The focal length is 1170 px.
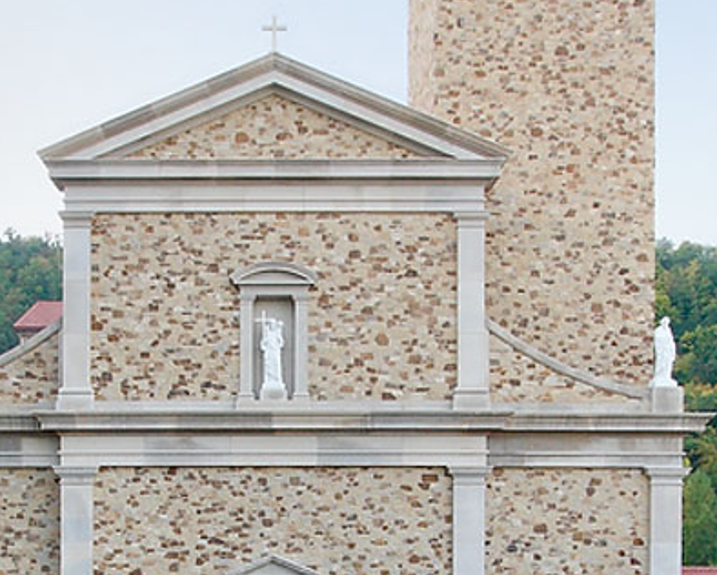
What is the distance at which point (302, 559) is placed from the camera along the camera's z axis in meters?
22.4

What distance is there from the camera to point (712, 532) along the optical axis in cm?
4721

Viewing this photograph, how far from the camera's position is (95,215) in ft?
74.2

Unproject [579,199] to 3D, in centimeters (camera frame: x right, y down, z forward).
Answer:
(472, -189, 2561)

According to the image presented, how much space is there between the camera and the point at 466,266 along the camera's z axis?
23135 millimetres

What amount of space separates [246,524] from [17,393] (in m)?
5.21

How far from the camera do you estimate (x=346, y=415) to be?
2247 centimetres

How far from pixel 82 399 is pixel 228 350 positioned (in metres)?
2.96

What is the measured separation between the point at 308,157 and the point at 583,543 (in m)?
9.28

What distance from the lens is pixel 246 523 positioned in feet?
73.6

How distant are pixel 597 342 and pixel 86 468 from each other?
36.1 ft

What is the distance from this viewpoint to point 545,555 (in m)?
23.2

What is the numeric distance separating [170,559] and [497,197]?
10.2 metres

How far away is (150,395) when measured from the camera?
22448 millimetres

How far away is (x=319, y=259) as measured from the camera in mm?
22965

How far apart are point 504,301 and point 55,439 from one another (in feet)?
32.2

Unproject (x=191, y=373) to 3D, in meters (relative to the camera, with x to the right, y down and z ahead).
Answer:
(-3.23, 1.68, 22.52)

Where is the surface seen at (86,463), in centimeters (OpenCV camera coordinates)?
(-524, 339, 2217)
